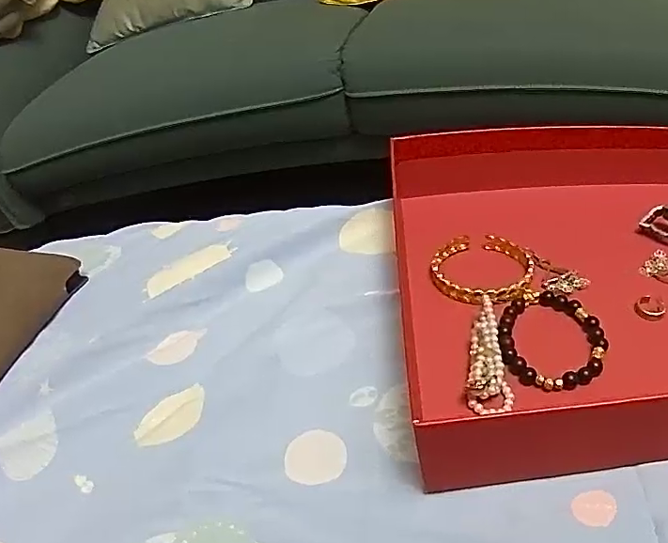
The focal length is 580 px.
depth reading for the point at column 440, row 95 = 0.845 metres
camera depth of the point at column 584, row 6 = 0.863 metres
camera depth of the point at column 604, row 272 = 0.319 metres
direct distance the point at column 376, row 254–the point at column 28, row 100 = 1.078 metres
